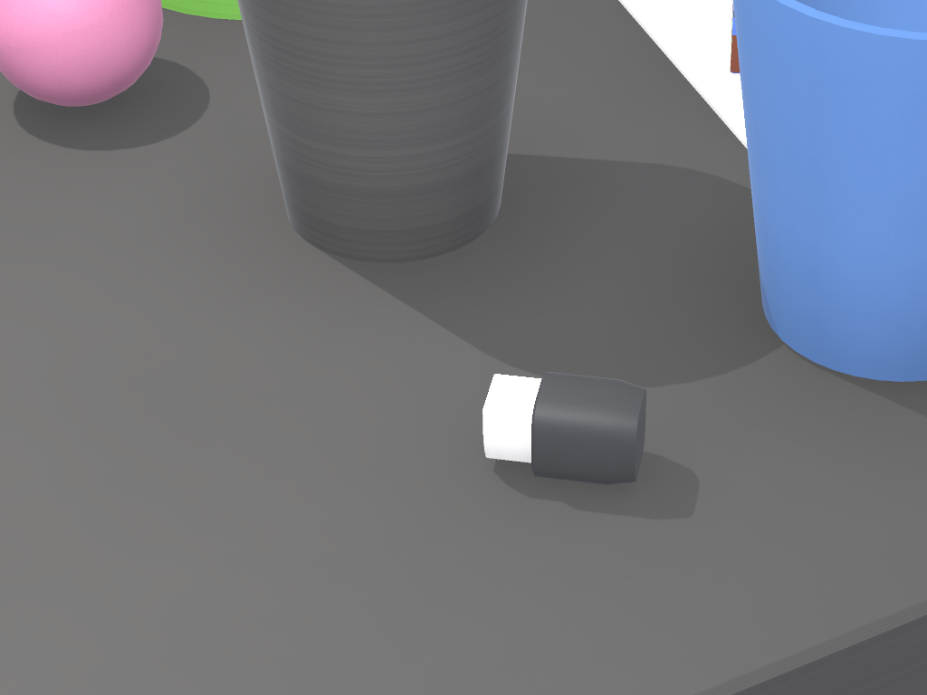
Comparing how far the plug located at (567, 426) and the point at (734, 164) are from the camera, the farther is the point at (734, 164).
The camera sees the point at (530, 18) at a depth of 659 mm.
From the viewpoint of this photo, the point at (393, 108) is 526 mm away.
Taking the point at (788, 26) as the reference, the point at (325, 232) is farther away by 95 mm.
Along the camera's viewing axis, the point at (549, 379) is 487 mm out.
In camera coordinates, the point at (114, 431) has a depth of 508 mm.
